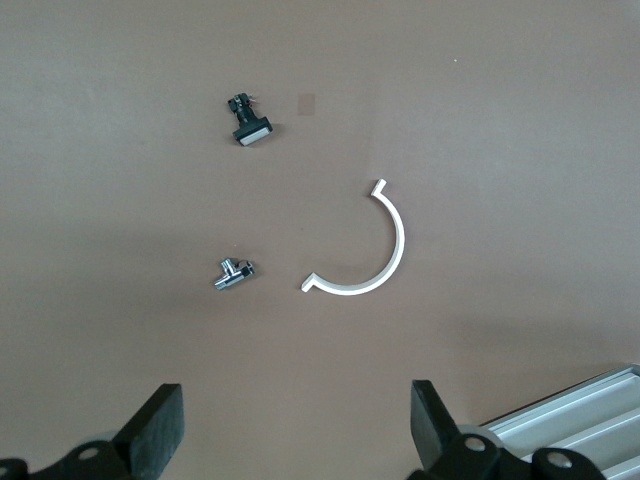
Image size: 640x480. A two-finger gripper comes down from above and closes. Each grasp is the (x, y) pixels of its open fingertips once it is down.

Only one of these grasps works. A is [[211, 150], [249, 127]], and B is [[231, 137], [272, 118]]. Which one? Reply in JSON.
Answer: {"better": "B", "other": "finger_hits_object"}

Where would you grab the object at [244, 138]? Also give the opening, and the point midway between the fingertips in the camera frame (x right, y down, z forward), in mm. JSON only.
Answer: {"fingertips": [[225, 136], [273, 110]], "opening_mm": 75, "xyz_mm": [-101, -166, 532]}

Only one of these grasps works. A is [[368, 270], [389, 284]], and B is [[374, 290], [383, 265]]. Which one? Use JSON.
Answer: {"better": "A", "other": "slips"}

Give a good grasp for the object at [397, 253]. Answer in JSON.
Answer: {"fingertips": [[379, 262], [396, 274]]}

